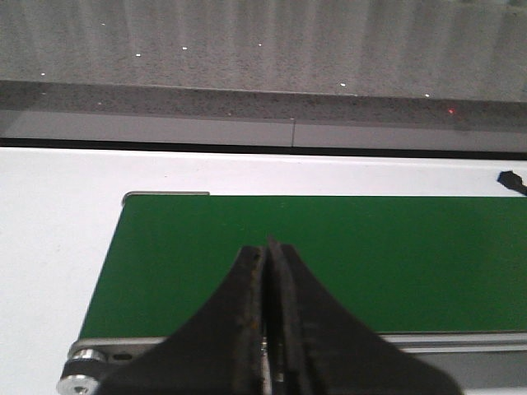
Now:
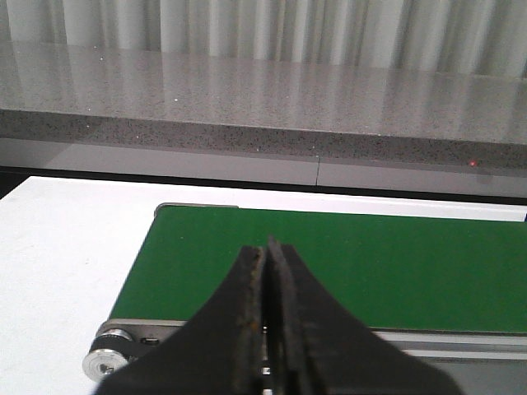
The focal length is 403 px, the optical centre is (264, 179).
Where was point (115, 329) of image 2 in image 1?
[87, 350]
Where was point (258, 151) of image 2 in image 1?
[230, 114]
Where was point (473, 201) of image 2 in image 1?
[448, 155]
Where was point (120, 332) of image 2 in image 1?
[92, 354]
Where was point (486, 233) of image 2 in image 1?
[456, 209]
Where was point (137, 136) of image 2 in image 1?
[99, 102]
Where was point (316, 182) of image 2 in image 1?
[292, 143]
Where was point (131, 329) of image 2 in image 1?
[103, 349]
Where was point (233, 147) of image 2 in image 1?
[203, 111]
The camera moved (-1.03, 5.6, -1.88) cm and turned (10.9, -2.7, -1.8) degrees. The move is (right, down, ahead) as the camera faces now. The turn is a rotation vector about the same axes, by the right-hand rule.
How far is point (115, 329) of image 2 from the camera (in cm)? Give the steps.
Match in image 1: (87, 350)
Lens distortion: small
Without the rotation = (87, 350) rotated by (-10.9, 2.7, 1.8) degrees = (85, 439)
Disparity in y = 439 - 329 = 110 px
Pixels from centre = 439 - 179 = 260 px
Depth = (focal length * move down - pixels from centre * move ahead) / disparity = (403 * 5.6 - 260 * (-1.88)) / 110 = (2256.8 - (-488.8)) / 110 = 2745.6 / 110 = 25.0 cm
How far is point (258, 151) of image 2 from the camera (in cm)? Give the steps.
Match in image 1: (230, 114)
Lens distortion: small
Without the rotation = (230, 114) rotated by (-10.9, 2.7, 1.8) degrees = (250, 191)
Disparity in y = 191 - 151 = 40 px
Pixels from centre = 191 - 179 = 12 px
Depth = (focal length * move down - pixels from centre * move ahead) / disparity = (403 * 5.6 - 12 * (-1.88)) / 40 = (2256.8 - (-22.56)) / 40 = 2279.36 / 40 = 57.0 cm
